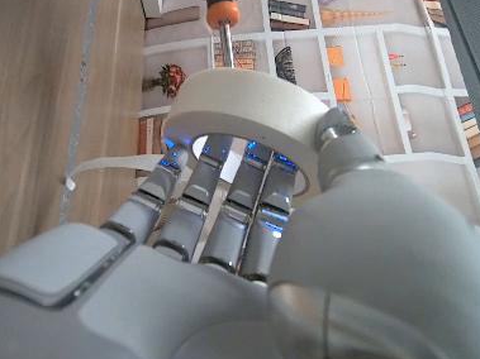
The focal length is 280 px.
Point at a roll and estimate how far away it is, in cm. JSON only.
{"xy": [247, 101], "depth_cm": 12.2}
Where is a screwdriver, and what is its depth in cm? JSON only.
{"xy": [224, 8], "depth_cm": 25.6}
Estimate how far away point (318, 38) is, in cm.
75.2
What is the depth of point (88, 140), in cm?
40.9
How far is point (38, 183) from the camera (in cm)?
29.3
